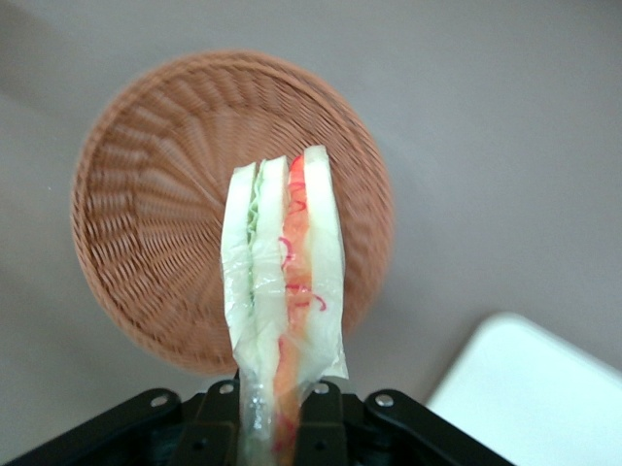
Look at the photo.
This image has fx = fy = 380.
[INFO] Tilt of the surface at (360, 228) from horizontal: 57 degrees
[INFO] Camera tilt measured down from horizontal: 82 degrees
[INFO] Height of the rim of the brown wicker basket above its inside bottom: 48 millimeters
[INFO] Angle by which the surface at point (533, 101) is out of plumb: 90 degrees
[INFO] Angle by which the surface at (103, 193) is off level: 57 degrees
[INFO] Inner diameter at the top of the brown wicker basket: 270 millimeters
